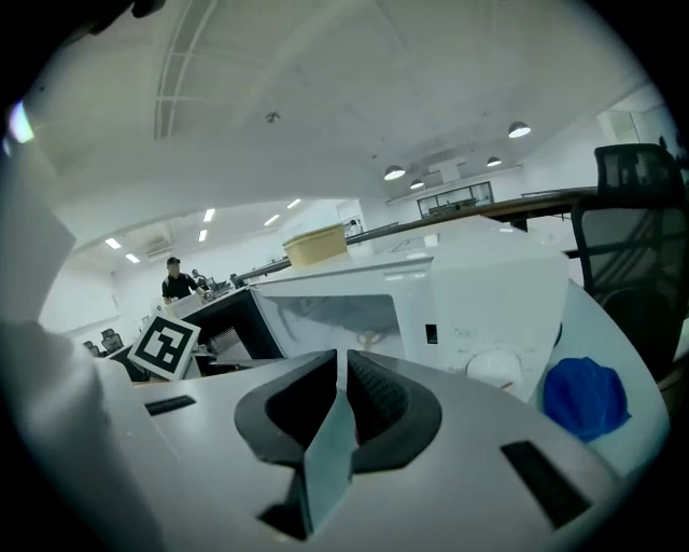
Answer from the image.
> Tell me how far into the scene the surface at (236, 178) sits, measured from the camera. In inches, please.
81.8 inches.
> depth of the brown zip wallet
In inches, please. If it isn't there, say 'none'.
none
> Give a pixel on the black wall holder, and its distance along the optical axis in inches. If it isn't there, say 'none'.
none
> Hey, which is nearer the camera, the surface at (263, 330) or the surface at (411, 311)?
The surface at (411, 311).
